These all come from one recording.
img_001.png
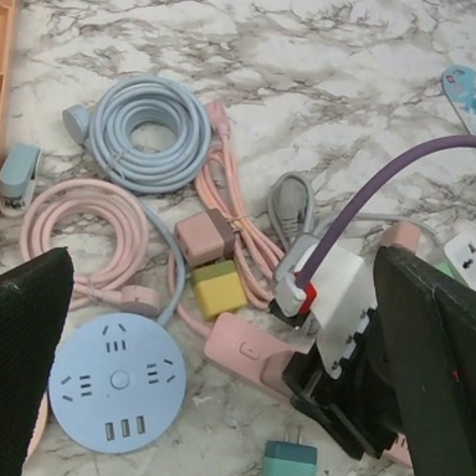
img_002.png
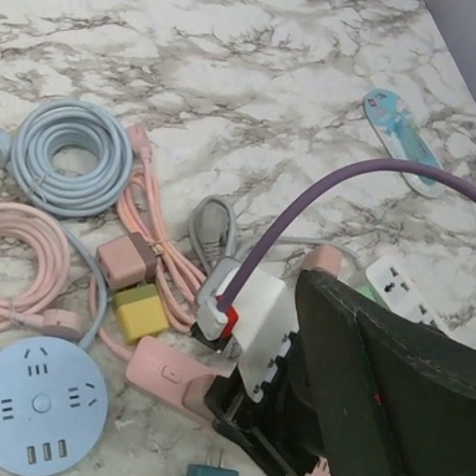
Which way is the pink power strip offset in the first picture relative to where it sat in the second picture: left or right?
right
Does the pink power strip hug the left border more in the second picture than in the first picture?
yes
